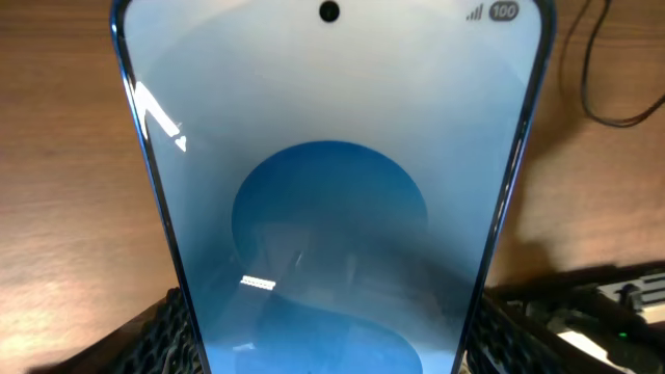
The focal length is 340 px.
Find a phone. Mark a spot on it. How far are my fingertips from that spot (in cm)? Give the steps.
Where the fingertips would meet: at (329, 307), depth ≈ 9.5 cm
Phone: at (334, 113), depth ≈ 6.7 cm
Forward = object depth - fingertip depth = 6.7 - 9.5 = -2.8 cm
Right of the fingertips ≈ 0.1 cm
Down from the fingertips ≈ -4.8 cm
Total distance = sqrt(forward^2 + right^2 + down^2) = sqrt((-2.8)^2 + 0.1^2 + (-4.8)^2) = 5.6 cm
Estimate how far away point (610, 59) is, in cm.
41.1
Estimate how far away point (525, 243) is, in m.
0.459
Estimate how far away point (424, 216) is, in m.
0.076
